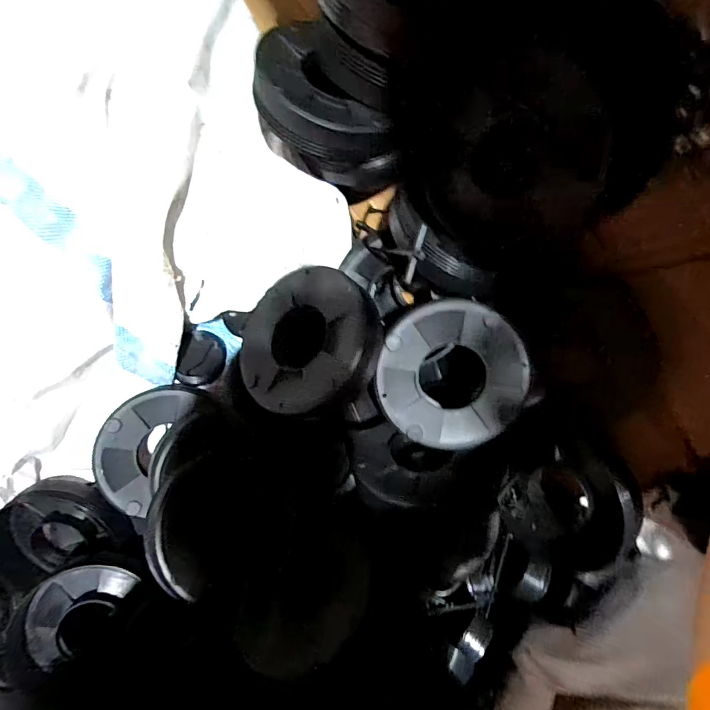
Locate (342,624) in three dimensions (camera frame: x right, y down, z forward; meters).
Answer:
(-0.012, 0.268, 0.421)

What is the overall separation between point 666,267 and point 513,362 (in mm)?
189

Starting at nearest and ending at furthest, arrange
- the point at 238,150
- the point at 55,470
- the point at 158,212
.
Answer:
the point at 158,212
the point at 238,150
the point at 55,470

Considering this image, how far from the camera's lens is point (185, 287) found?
49.2 centimetres

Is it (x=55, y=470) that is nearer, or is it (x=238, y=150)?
(x=238, y=150)

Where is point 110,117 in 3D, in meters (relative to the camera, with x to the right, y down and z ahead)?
(-0.241, -0.234, 0.415)

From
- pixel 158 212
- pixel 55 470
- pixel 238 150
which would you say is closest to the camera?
pixel 158 212

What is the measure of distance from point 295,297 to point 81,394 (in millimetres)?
295

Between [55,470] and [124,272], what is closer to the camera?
[124,272]

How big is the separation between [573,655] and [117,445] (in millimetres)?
537

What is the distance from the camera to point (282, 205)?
478mm

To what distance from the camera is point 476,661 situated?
0.462 meters

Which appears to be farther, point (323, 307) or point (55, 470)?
point (55, 470)

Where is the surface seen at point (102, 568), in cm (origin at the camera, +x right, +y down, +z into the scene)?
(-28.9, 24.5, 48.4)

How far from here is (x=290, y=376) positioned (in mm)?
411

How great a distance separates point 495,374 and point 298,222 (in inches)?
10.87

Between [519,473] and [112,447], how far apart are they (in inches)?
18.58

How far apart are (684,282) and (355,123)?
14.35 inches

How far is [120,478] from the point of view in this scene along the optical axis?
0.468 m

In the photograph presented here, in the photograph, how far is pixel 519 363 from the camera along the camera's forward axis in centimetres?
40.8

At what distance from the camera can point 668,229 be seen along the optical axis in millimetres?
420

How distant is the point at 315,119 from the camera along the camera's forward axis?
38.5cm

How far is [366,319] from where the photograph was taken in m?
0.402
